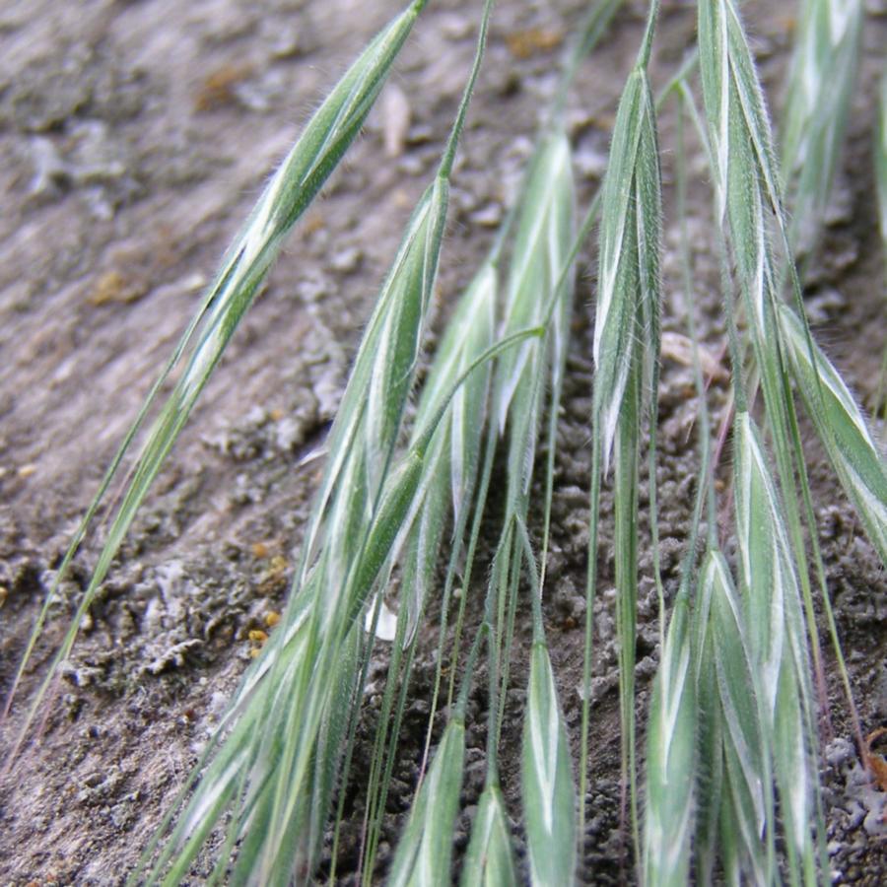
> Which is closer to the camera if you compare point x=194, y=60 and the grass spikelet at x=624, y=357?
Looks like the grass spikelet at x=624, y=357.
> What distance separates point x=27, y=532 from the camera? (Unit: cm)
Its depth is about 8.1 centimeters.
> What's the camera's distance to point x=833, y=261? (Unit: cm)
Depth: 9.2 centimeters.
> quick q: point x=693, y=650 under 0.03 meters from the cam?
No.
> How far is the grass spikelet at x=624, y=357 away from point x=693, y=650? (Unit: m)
Best guess: 0.014 meters.
